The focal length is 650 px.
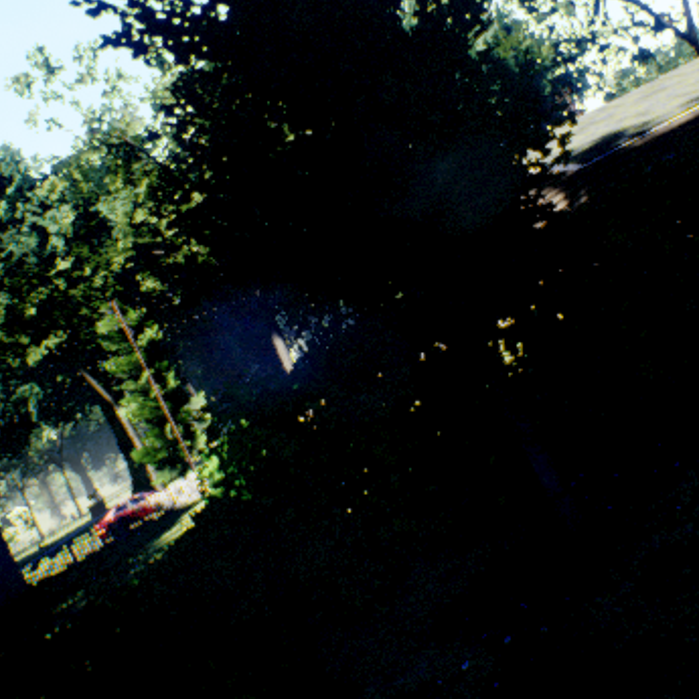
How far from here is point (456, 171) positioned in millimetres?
6117

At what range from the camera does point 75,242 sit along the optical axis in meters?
59.0

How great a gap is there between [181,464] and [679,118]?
46.8 m

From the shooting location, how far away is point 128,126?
30.7m

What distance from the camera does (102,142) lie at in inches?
1171

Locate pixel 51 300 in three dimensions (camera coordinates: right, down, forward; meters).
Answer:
(-27.75, -4.80, 61.72)

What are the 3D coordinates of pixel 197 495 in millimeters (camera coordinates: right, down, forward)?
(-8168, 7658, 36966)

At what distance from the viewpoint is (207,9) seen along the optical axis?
6.26m

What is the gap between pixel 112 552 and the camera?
32632 millimetres

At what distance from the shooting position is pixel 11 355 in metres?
58.2

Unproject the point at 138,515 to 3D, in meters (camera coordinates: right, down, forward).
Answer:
(-10.92, 8.41, 35.87)

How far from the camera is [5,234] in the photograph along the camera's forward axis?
6059 centimetres

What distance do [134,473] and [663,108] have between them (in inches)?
2478

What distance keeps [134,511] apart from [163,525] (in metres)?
4.35

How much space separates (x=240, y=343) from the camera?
7409 centimetres
